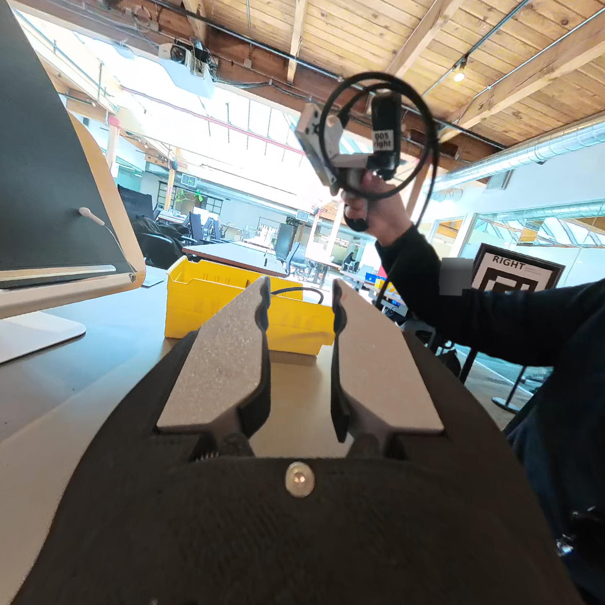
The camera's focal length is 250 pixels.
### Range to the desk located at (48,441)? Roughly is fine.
It's about 19 centimetres away.

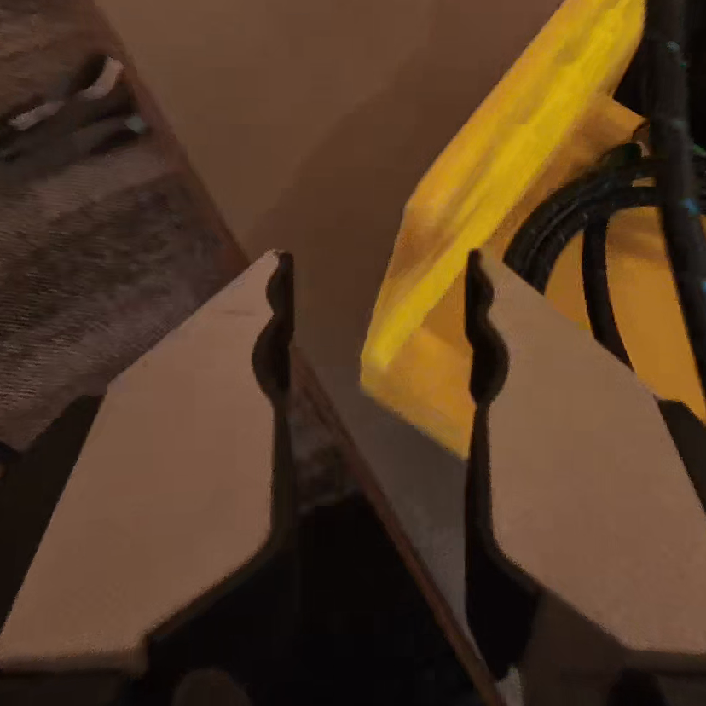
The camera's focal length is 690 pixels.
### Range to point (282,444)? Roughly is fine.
It's about 9 centimetres away.

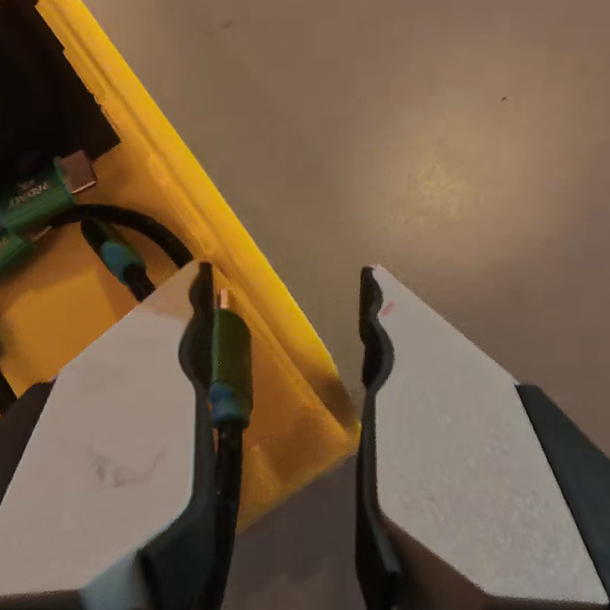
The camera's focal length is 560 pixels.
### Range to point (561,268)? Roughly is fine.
It's about 20 centimetres away.

